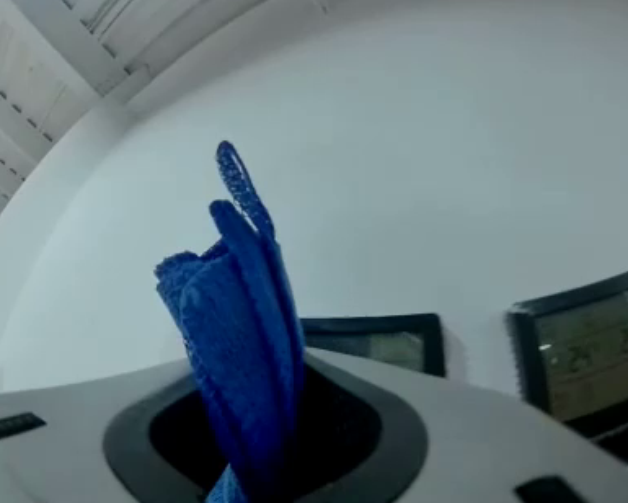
What's the length of the vector from the spot at pixel [397, 102] to the spot at pixel [297, 218], in inches?
Looks like 6.6 inches.
How far into the scene is the spot at pixel [245, 5], counting from the camera, in inches?
It's about 39.4 inches away.
distance camera the spot at pixel [397, 102]
In inches, please.
I'd say 9.1 inches.
Which of the two, the spot at pixel [155, 95] or the spot at pixel [486, 245], is further from the camera?
It's the spot at pixel [155, 95].
The spot at pixel [364, 235] closer than the spot at pixel [420, 273]? Reply YES or NO.
NO
Depth of the spot at pixel [297, 218] from the viewer, in inches?
Estimated at 8.1 inches.
